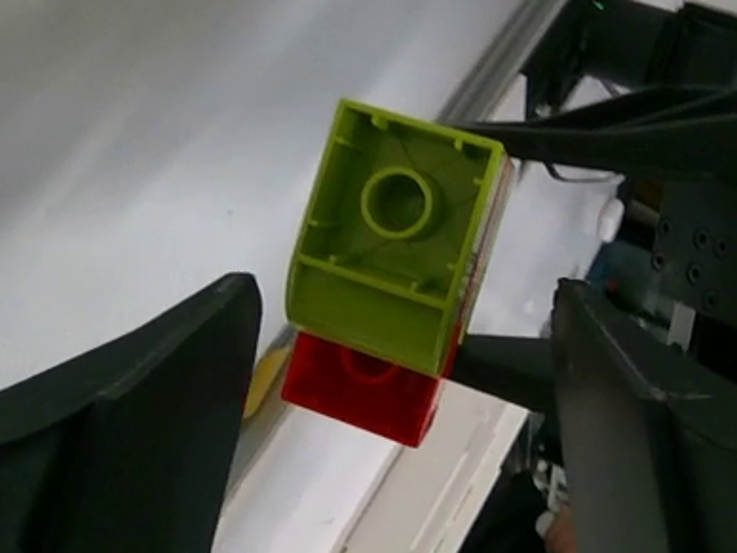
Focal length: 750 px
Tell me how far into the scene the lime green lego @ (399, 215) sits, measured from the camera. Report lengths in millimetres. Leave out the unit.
142
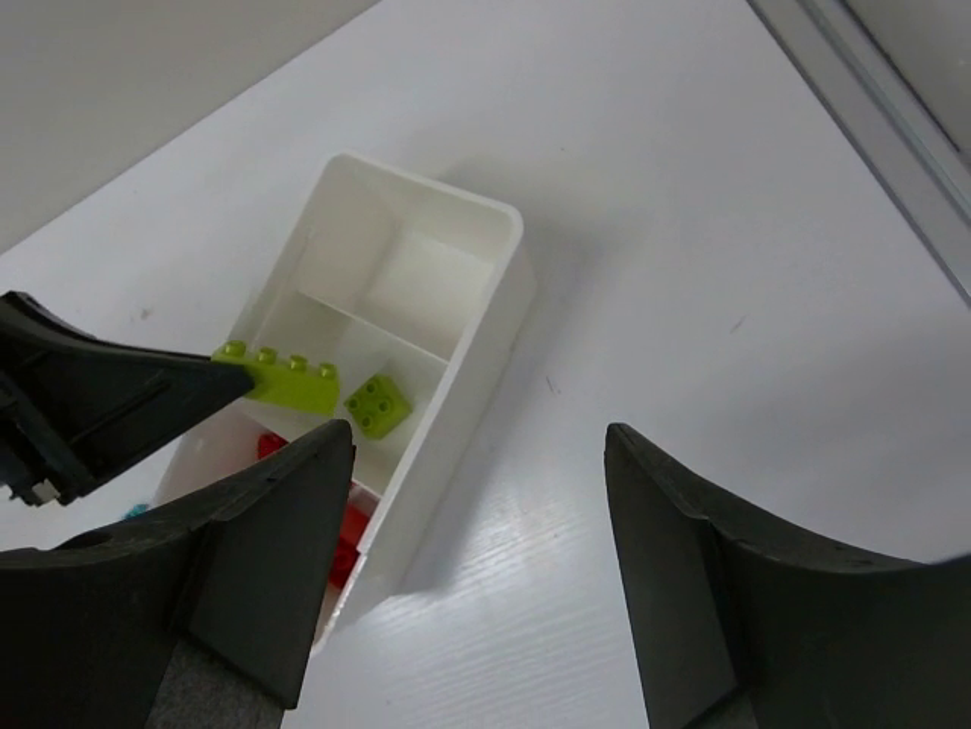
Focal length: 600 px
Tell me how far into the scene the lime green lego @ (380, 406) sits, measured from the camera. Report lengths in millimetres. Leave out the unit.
396
